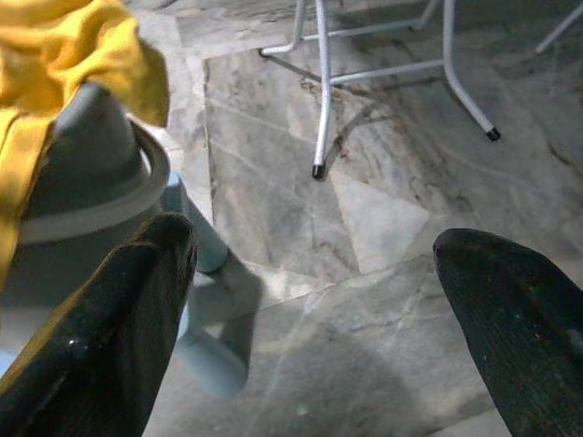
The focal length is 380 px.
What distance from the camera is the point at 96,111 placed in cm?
24.6

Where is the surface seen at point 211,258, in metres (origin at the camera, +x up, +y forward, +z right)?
(-0.082, 0.779, -0.164)

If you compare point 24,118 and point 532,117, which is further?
point 532,117

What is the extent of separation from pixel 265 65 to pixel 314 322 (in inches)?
33.68

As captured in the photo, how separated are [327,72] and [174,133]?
1.502 feet

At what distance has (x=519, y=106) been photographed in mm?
1052

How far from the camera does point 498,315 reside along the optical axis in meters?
0.072

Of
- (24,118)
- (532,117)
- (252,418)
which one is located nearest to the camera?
(24,118)

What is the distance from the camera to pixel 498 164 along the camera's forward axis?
93.4cm

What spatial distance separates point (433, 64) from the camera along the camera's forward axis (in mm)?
958

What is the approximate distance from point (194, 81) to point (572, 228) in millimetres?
1099

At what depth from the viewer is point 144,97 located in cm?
27.6

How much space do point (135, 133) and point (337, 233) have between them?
60.9cm

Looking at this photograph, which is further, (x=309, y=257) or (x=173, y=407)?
(x=309, y=257)

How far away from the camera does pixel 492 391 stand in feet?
0.248

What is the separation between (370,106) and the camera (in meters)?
1.082

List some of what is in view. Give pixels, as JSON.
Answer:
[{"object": "grey tub", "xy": [77, 197]}]

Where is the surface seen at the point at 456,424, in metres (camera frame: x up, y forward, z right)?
(-0.352, 0.639, 0.282)
